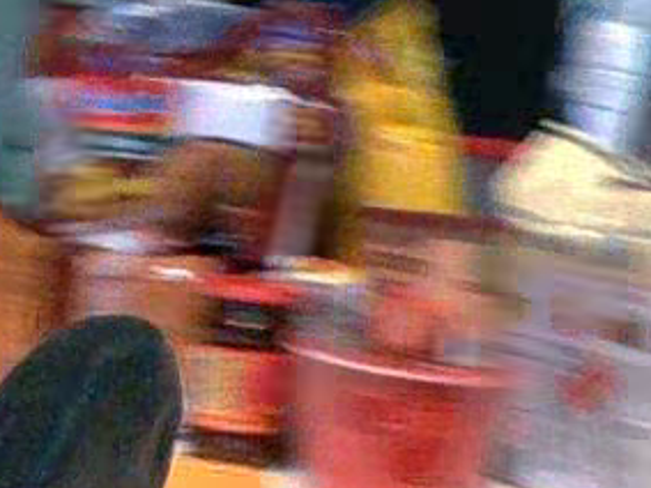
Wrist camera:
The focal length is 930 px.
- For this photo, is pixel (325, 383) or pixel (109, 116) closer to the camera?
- Pretty sure it's pixel (325, 383).
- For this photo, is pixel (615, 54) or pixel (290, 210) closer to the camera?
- Pretty sure it's pixel (290, 210).
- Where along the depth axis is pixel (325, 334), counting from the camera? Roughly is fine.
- Estimated at 21in.
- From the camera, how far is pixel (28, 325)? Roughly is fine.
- Somewhere near 22in.
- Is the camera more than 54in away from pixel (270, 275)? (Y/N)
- N
